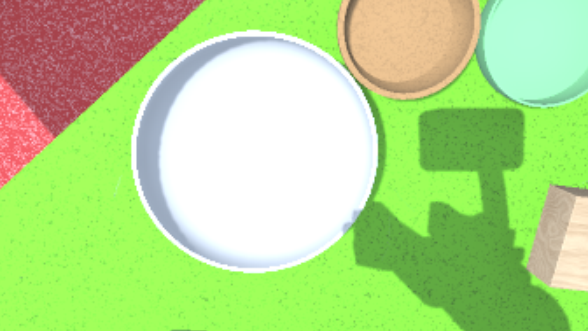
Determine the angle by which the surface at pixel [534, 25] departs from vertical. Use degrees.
~90 deg

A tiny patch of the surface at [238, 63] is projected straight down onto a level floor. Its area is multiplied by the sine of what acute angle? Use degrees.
~54 deg

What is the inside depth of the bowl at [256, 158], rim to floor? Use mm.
~39 mm

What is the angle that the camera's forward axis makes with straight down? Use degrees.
~15 deg

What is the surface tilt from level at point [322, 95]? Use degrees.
~38 deg

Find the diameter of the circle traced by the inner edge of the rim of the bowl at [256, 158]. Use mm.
~147 mm

